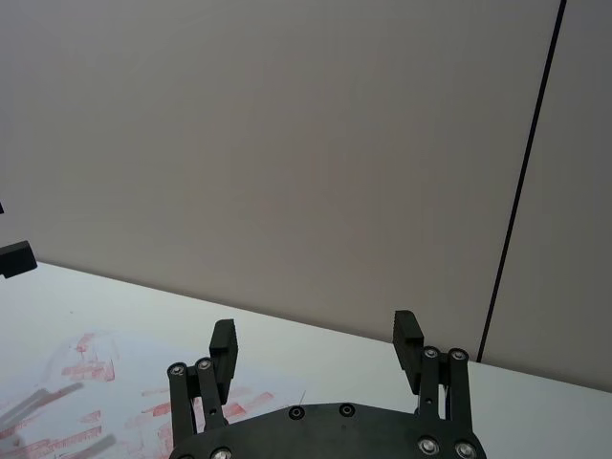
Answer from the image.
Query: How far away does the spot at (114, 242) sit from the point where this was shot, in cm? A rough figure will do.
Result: Looks like 55 cm.
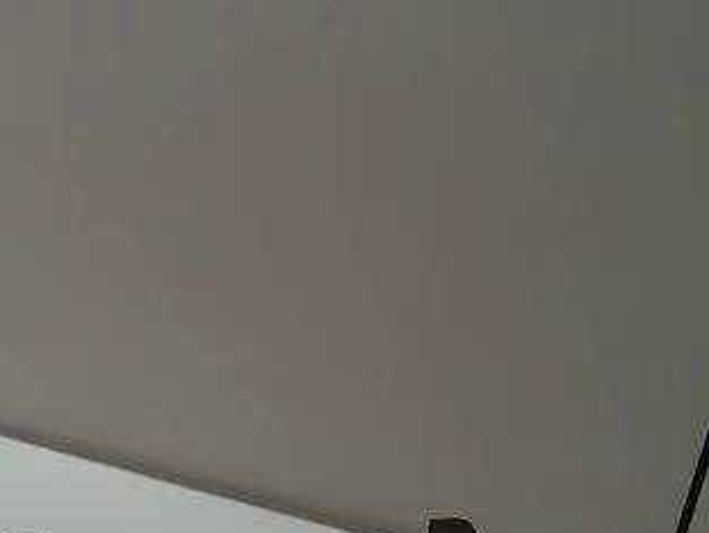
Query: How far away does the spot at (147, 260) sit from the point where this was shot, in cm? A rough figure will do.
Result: Looks like 46 cm.
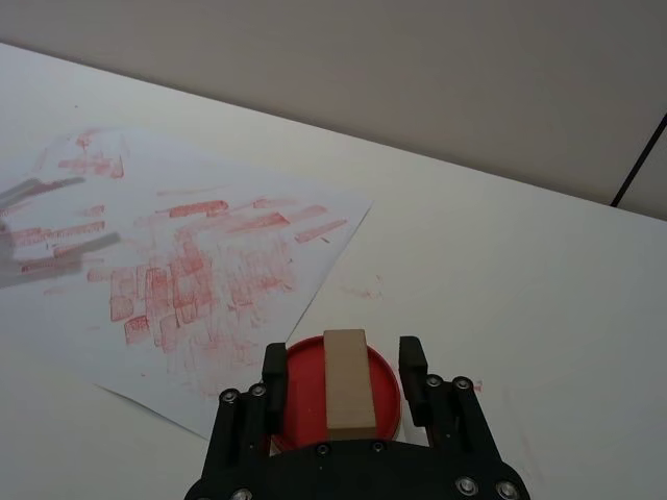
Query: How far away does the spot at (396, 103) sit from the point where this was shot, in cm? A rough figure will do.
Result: Looks like 38 cm.
